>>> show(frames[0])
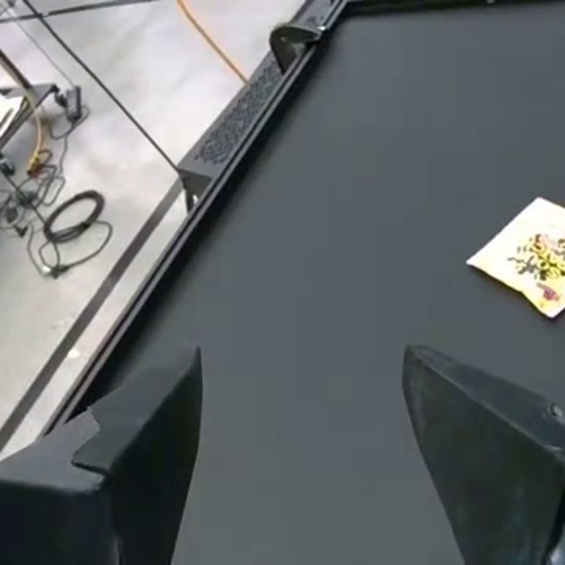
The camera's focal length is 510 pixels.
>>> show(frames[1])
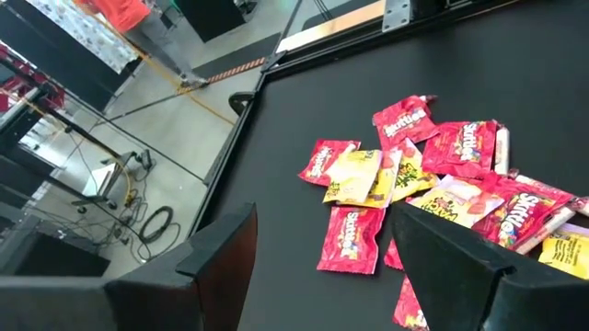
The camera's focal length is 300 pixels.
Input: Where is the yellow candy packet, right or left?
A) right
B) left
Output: A)
